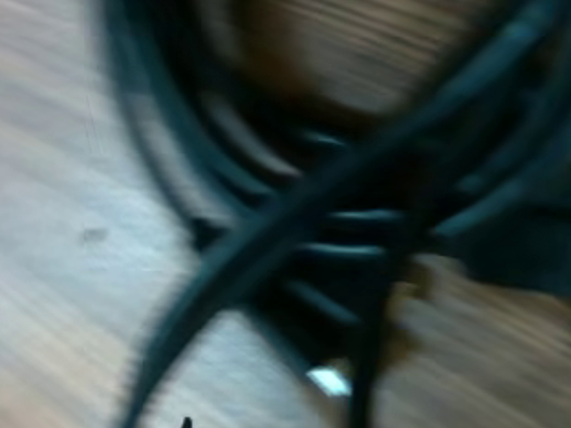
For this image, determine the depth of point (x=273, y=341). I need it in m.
about 0.140 metres

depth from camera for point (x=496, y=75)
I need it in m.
about 0.101 metres

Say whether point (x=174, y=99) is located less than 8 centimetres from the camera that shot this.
no

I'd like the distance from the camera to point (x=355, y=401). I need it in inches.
about 5.2 inches

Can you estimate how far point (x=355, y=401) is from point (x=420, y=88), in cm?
about 7.0 centimetres

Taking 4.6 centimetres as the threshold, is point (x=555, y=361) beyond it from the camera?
yes

